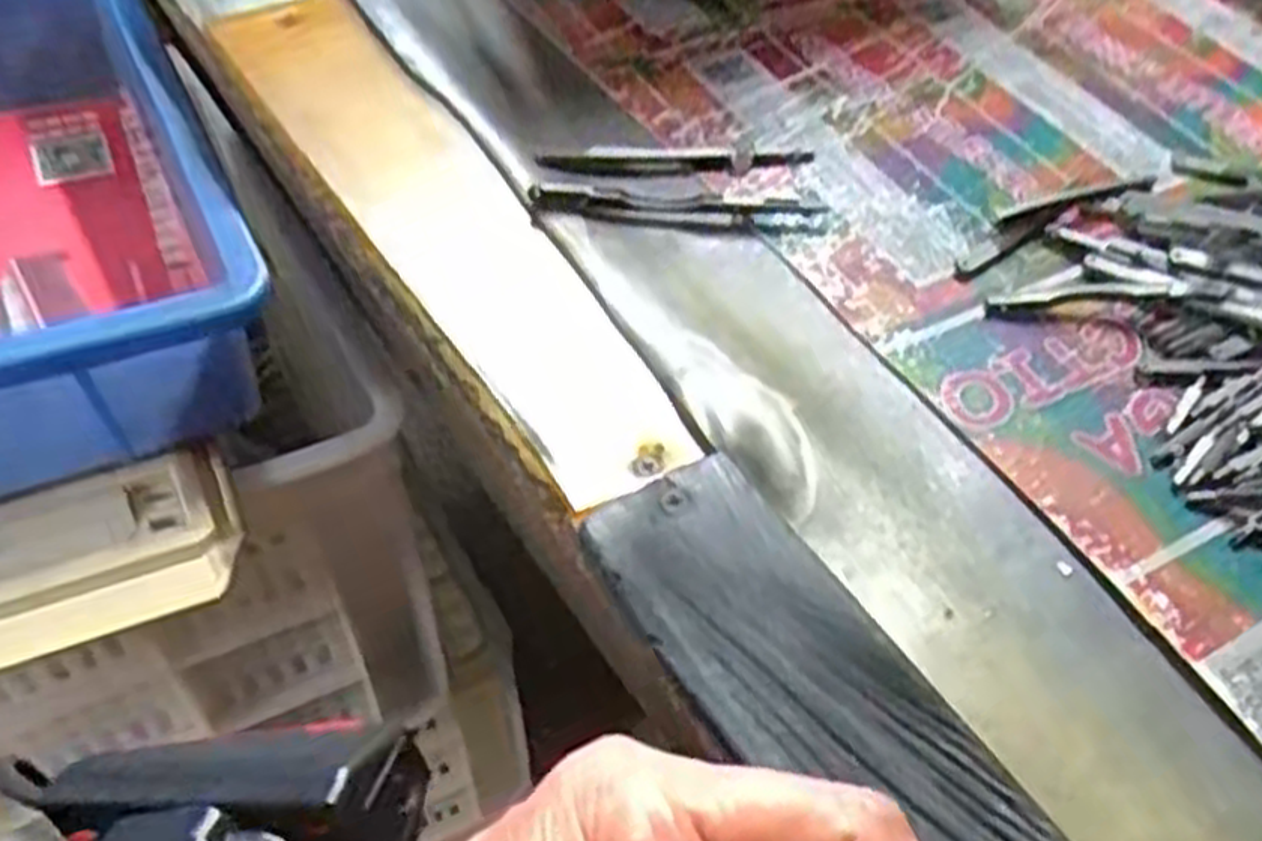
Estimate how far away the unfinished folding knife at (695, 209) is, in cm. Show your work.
Opposite edges: (527, 198), (825, 216)
Physical size across the line of sight: about 10.3 cm
Apparent size = sqrt((825 - 527)^2 + (216 - 198)^2) = 299 px
Focal length: about 1080 px
Depth = focal length * physical size / apparent size = 1080 * 10.3 / 299 = 37.2 cm
